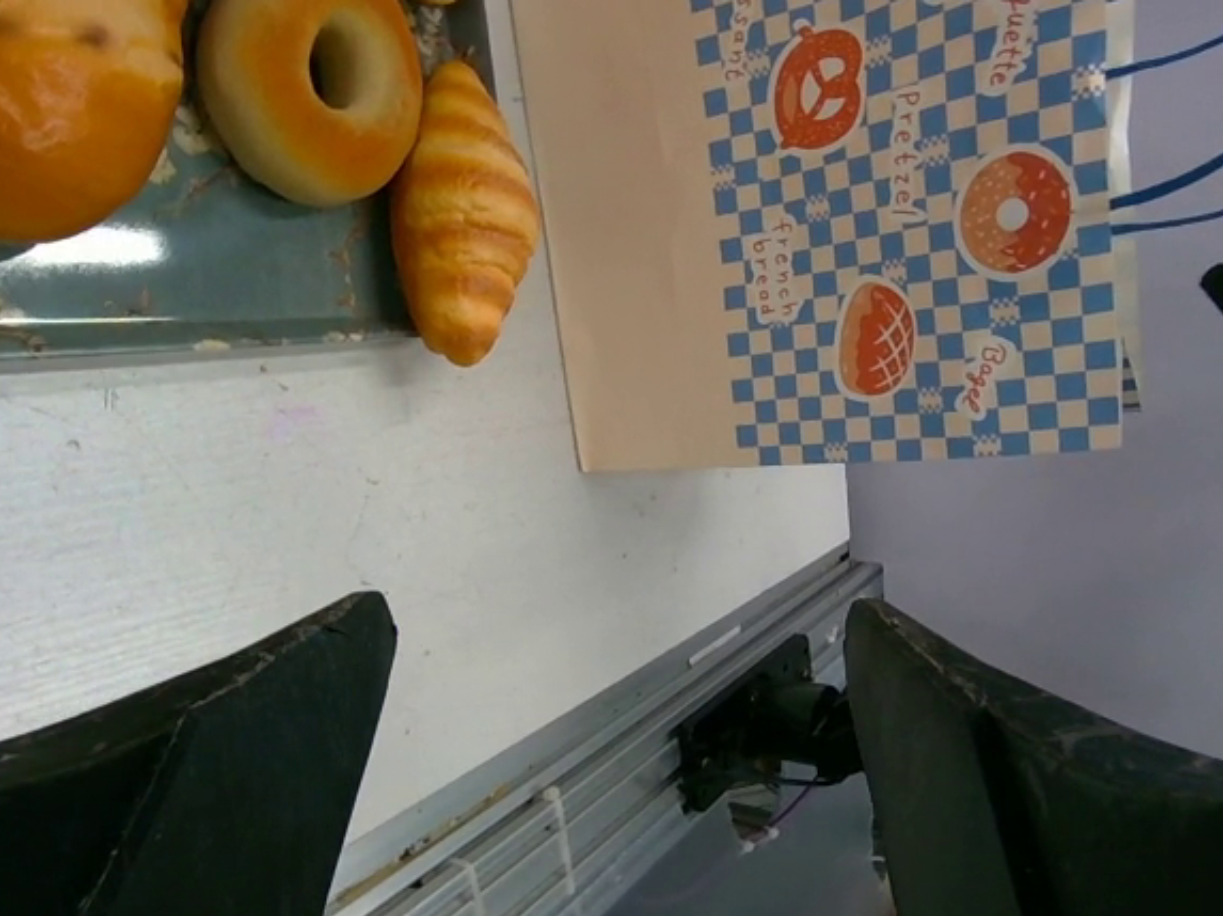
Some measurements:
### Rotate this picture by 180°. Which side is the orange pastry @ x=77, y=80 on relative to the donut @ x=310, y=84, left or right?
Right

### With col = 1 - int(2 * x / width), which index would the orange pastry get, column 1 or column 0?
Column 1

